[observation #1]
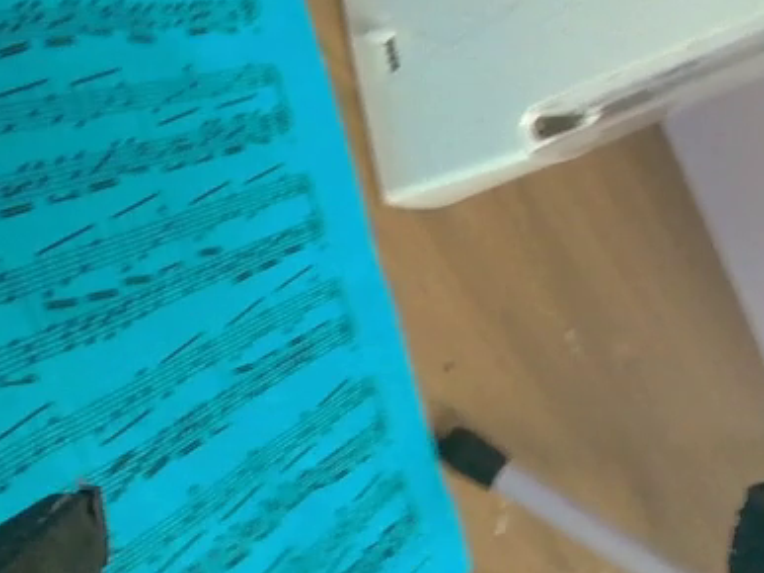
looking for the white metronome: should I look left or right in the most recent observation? right
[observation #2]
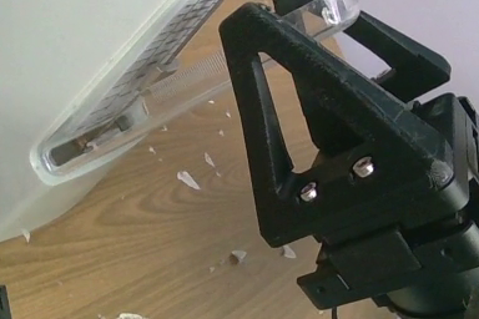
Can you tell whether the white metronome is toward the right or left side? left
